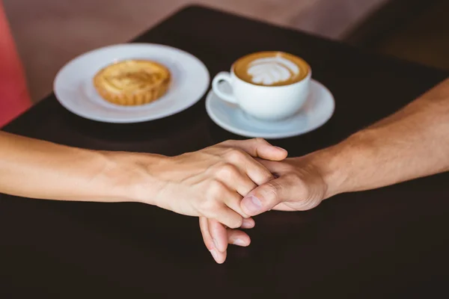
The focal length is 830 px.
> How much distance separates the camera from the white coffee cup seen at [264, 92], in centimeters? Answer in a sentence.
The distance between the lens and the white coffee cup seen at [264, 92] is 96.0 centimeters.
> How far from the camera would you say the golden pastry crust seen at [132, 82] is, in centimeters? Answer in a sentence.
The golden pastry crust seen at [132, 82] appears at a camera distance of 104.9 centimeters.
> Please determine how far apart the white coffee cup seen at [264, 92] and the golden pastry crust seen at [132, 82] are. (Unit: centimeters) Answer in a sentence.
Measured point to point, the white coffee cup seen at [264, 92] and the golden pastry crust seen at [132, 82] are 18.6 centimeters apart.
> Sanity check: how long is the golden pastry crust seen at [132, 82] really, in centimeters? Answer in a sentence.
Measured end to end, the golden pastry crust seen at [132, 82] is approximately 9.7 centimeters.
